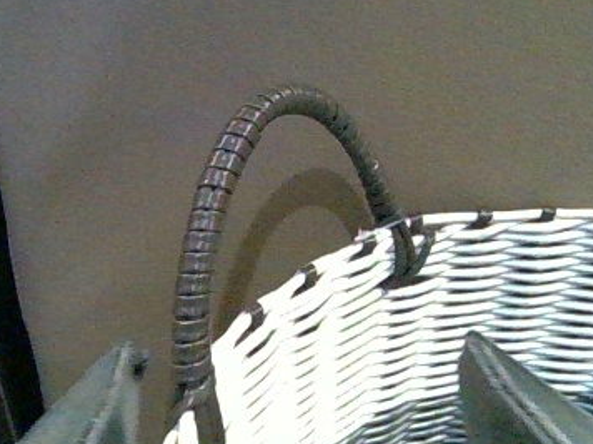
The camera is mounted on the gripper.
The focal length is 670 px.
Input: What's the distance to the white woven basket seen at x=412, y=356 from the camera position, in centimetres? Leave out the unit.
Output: 35.9
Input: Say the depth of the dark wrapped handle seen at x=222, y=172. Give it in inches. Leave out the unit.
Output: 8.0
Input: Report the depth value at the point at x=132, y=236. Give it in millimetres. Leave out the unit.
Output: 343
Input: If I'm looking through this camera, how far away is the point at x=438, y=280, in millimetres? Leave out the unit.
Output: 334
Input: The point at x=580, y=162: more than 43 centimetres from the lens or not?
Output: no
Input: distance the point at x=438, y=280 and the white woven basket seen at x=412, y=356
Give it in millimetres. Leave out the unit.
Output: 51
